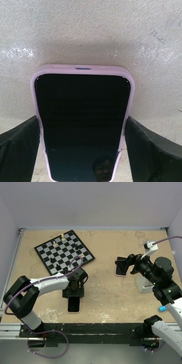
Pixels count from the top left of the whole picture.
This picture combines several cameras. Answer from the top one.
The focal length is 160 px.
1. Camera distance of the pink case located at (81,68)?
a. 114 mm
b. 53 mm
a.
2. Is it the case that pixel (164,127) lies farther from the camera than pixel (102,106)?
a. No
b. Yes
b.
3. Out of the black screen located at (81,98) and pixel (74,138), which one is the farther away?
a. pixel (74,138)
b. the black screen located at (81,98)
a.
